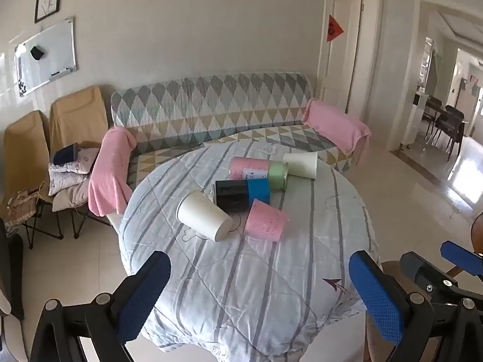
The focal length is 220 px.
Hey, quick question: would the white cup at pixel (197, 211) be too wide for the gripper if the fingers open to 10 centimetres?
No
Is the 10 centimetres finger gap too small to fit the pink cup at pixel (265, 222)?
No
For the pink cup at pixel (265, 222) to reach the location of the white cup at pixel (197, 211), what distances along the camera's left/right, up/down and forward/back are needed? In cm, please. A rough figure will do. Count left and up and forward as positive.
(12, 2, 0)
